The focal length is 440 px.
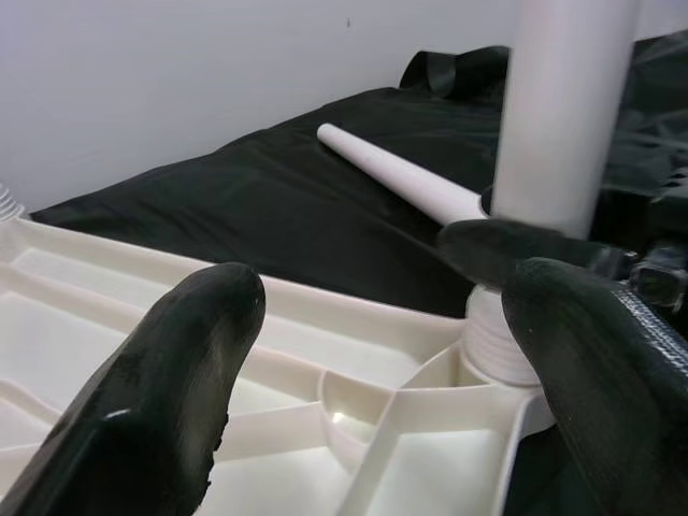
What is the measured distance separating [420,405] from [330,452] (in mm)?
46

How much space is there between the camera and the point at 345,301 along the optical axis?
259 mm

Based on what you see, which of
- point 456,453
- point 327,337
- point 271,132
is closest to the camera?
point 456,453

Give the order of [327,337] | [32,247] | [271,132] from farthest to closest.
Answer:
1. [271,132]
2. [32,247]
3. [327,337]

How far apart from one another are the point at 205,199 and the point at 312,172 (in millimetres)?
121

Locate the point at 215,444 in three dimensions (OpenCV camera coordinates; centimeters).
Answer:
(-2.4, 3.4, 7.9)

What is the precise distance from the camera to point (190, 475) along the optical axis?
0.066 metres

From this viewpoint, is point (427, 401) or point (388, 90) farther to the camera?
point (388, 90)

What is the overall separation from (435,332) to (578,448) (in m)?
0.160

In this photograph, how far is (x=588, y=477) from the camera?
0.236 feet

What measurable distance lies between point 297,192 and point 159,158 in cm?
20.8

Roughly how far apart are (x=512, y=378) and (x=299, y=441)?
0.326ft

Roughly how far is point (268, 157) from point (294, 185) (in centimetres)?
9.8

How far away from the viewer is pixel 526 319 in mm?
89

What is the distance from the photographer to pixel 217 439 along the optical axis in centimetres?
8.0

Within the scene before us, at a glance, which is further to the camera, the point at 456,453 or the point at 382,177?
the point at 382,177

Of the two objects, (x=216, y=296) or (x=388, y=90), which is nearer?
(x=216, y=296)

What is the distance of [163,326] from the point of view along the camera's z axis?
0.069 metres

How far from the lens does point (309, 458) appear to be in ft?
0.648

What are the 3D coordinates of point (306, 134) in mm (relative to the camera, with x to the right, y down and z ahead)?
(-56, -167, 601)

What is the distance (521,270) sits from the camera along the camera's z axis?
9.6 centimetres

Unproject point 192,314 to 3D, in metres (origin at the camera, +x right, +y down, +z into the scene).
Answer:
(-0.026, 0.010, 0.073)

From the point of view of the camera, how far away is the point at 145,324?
71mm
